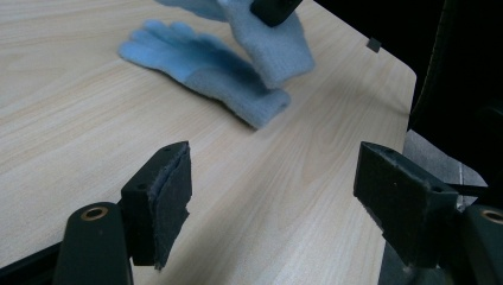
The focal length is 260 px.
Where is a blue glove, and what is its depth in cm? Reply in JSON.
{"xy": [191, 56], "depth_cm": 20.2}
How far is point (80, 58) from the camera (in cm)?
17.3
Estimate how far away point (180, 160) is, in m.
0.09
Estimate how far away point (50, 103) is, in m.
0.14
